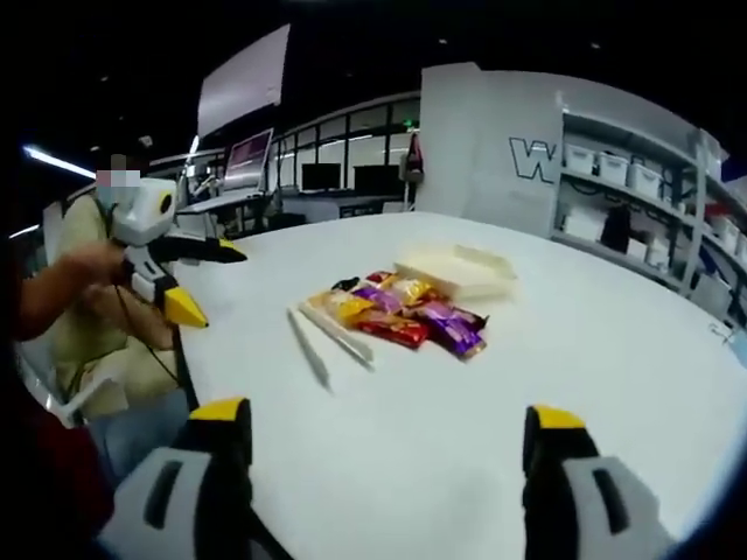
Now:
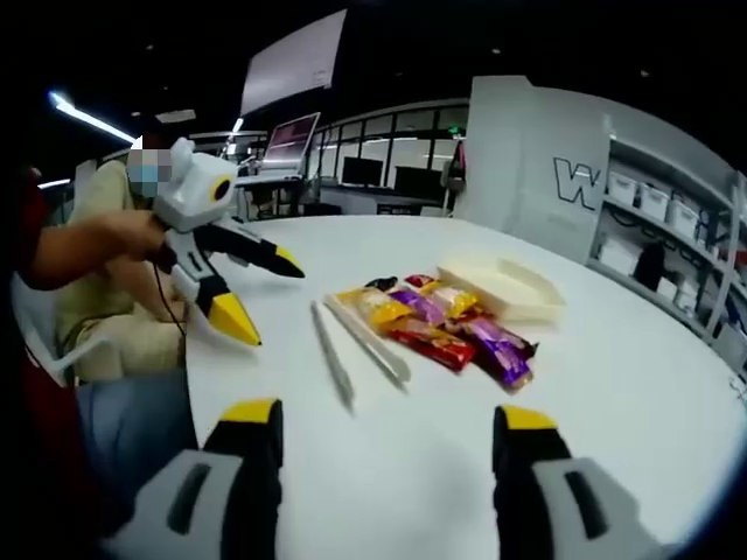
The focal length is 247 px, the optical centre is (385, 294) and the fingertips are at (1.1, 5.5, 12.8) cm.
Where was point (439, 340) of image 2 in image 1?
[396, 324]
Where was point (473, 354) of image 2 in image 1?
[427, 332]
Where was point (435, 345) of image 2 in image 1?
[394, 330]
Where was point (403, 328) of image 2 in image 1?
[366, 319]
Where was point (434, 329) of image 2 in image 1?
[393, 316]
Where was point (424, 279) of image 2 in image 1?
[383, 275]
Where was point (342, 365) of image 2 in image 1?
[318, 356]
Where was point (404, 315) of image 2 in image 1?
[366, 308]
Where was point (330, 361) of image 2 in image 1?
[308, 355]
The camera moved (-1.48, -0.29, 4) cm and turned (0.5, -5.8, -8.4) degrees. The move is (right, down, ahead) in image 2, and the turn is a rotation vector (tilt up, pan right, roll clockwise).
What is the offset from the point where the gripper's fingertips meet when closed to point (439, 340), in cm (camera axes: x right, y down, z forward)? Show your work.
Match in image 1: (396, 324)
Lens distortion: small
Corrected for the turn = (396, 324) rotated by (-0.5, 5.8, 8.4) degrees = (416, 330)
Disparity in x = 416 − 439 = -23 px
Pixels from centre = 416 − 385 = 31 px
Depth = (focal length × move right − pixels from centre × move ahead) / disparity = (247 × (-1.48) − 31 × 4) / (-23) = (-365.56 − 124) / (-23) = -489.56 / (-23) = 21.3 cm
Right of the camera ≈ 4.8 cm
Down from the camera ≈ 4.1 cm
From the fingertips = (right, down, depth) − fingertips = (4.8, 4.1, 21.3) − (1.1, 5.5, 12.8) = (3.7, -1.4, 8.5) cm
Between the fingers? no
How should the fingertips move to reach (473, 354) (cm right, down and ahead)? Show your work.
Match in image 1: (427, 332)
Lens distortion: too large to triangulate
Depth ≈ 19.5 cm
Right of the camera ≈ 7.5 cm
Down from the camera ≈ 5.0 cm
From the fingertips = (right, down, depth) − fingertips = (7.5, 5.0, 19.5) − (1.1, 5.5, 12.8) = (6.4, -0.5, 6.7) cm
Between the fingers? no
